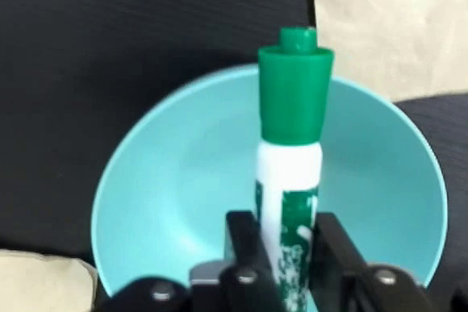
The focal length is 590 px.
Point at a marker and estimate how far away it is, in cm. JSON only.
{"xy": [294, 62], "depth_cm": 13.1}
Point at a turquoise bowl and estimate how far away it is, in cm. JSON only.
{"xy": [177, 179], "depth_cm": 33.7}
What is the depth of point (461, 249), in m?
0.368
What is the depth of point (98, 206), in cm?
27.9
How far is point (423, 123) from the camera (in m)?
0.332
